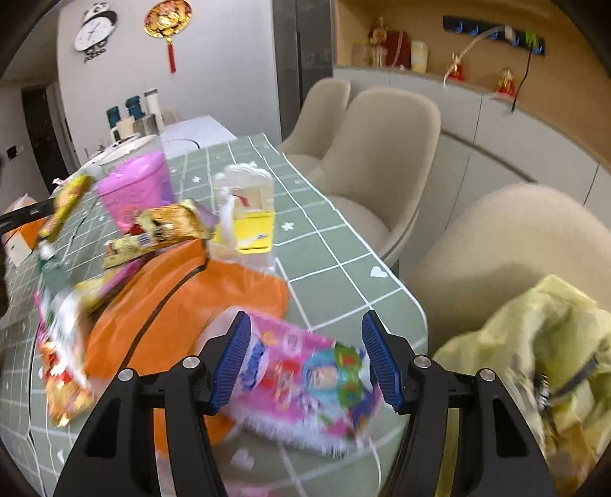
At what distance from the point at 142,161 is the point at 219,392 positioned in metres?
0.251

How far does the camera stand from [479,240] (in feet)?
0.501

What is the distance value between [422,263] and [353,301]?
0.075m

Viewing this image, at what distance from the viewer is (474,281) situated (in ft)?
0.521

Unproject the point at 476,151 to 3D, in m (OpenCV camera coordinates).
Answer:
(0.541, -0.335, 0.547)

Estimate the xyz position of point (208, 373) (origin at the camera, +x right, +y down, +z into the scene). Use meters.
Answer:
(-0.034, 0.040, 0.069)

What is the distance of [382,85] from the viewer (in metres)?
0.756

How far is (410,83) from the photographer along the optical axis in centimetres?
63.6

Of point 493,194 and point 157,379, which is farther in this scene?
point 493,194

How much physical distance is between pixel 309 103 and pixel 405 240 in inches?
35.68

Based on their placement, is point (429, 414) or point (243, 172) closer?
point (429, 414)

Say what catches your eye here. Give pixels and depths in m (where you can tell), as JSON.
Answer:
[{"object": "yellow bag", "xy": [550, 343]}, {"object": "chair", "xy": [516, 237]}, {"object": "orange bag", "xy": [183, 298], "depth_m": 0.145}, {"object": "pink tissue pack", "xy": [306, 378]}, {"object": "pink tub", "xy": [133, 187], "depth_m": 0.186}]

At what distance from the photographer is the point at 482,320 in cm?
15.8

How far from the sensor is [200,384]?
0.064 m

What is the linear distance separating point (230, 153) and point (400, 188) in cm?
48.6

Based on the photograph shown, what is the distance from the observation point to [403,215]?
2.098 ft

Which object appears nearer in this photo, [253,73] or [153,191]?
[153,191]

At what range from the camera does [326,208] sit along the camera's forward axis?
0.272 m
